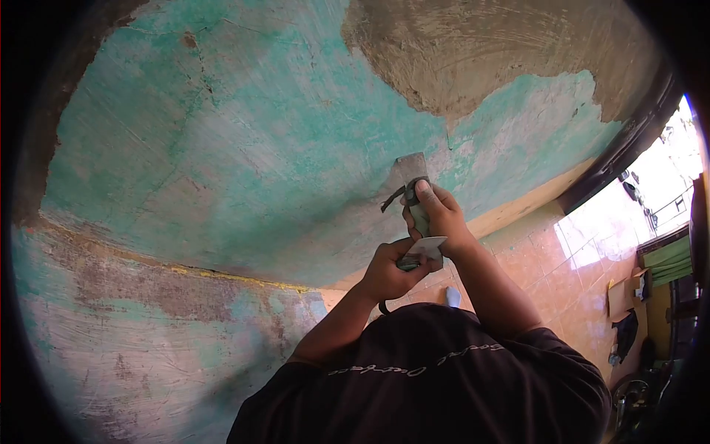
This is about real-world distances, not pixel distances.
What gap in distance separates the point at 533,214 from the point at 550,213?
0.531 feet

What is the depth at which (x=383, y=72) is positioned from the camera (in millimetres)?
151

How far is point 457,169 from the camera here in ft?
1.169

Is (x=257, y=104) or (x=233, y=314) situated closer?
(x=257, y=104)

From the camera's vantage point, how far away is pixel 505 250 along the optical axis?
1.193 meters

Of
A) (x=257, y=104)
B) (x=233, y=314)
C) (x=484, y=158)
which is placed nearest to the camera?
(x=257, y=104)

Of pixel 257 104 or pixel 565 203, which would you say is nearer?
pixel 257 104

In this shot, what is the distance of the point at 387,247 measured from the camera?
0.328m

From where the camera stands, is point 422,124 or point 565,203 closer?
point 422,124

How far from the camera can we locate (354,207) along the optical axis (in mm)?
364

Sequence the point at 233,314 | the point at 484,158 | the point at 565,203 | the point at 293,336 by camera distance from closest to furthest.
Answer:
the point at 484,158 → the point at 233,314 → the point at 293,336 → the point at 565,203

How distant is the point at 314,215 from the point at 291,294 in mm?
391

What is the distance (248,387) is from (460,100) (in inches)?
22.28

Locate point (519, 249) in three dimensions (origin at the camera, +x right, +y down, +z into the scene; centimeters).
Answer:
(100.1, 12.0, 117.1)

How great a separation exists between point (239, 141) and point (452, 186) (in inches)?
14.77

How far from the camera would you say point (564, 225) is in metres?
1.102

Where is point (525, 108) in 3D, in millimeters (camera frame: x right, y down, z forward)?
(246, -183, 236)

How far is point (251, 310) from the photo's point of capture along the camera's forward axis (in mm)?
444

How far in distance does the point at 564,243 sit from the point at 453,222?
150.2 cm

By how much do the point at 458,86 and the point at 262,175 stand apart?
223mm

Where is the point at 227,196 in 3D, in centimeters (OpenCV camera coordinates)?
(-14.8, -3.8, 22.1)

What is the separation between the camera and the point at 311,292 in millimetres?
771

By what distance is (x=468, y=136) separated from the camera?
0.271m
